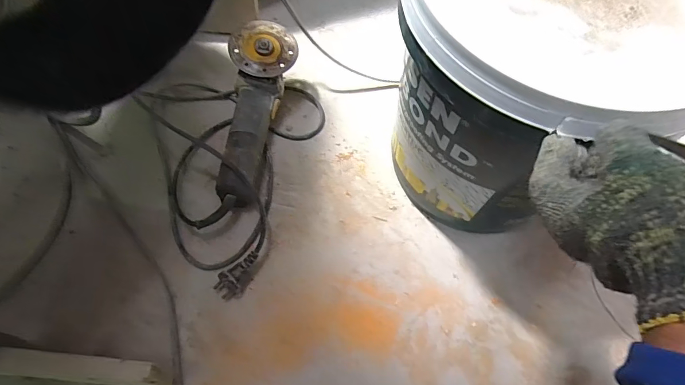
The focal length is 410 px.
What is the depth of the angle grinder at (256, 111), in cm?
62.0
